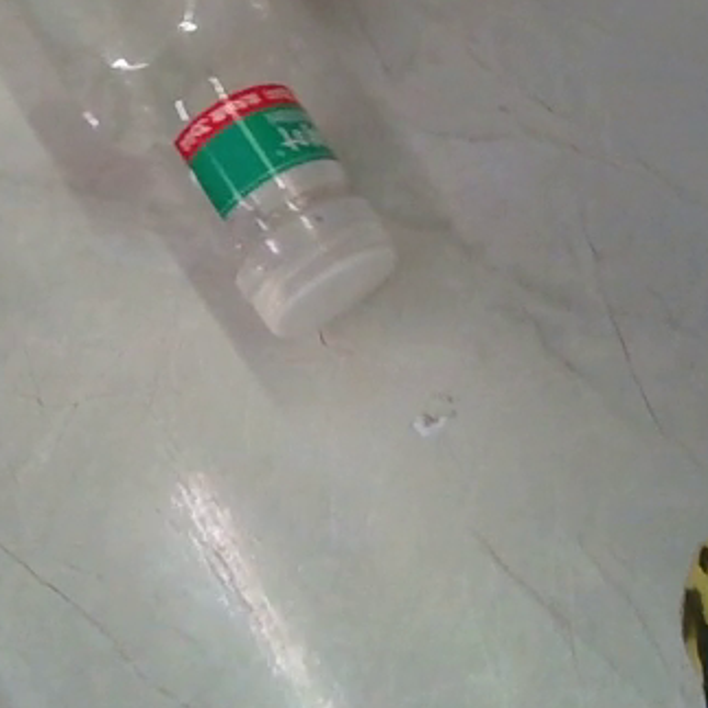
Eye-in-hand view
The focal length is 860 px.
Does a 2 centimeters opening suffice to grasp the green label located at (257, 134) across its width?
no
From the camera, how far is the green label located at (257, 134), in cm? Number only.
22.1
